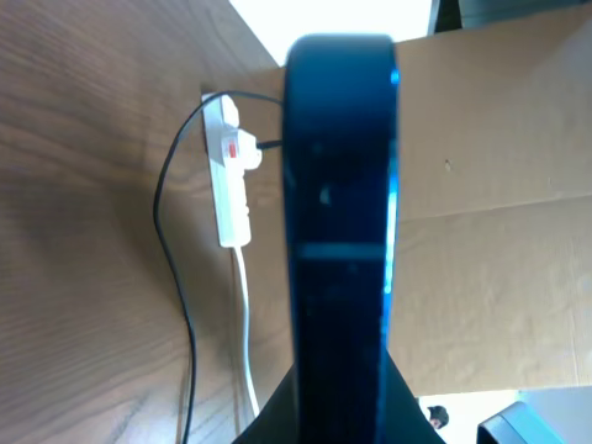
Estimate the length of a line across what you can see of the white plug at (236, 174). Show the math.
Physical size ≈ 20.4 cm
Edge pixels: (226, 95), (246, 243)
Size in pixels = √((246 - 226)² + (243 - 95)²) = 149 px
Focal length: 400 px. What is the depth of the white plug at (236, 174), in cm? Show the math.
Depth = focal length · physical size / size in pixels = 400 · 20.4 / 149 = 54.8 cm
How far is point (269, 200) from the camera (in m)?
0.776
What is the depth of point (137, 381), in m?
0.341
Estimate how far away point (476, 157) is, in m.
0.886
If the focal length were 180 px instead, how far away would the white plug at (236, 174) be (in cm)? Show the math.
Depth = focal length · physical size / size in pixels = 180 · 20.4 / 149 = 24.6 cm
